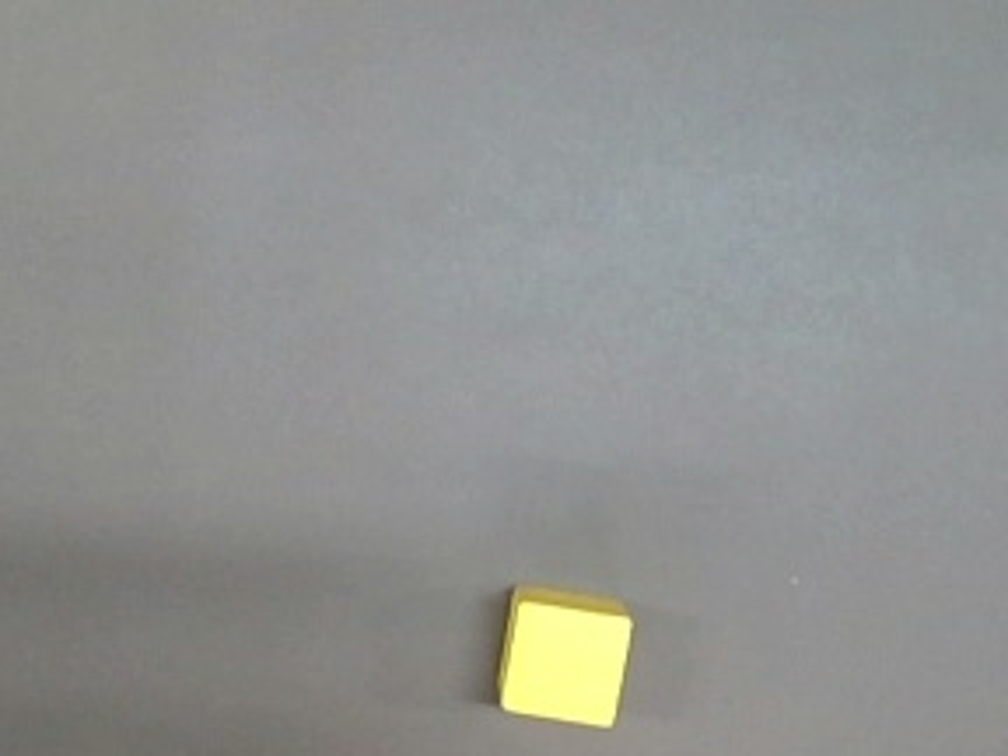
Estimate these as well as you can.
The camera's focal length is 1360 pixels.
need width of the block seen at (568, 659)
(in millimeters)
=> 57 mm
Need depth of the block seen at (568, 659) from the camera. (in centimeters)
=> 58.6 cm
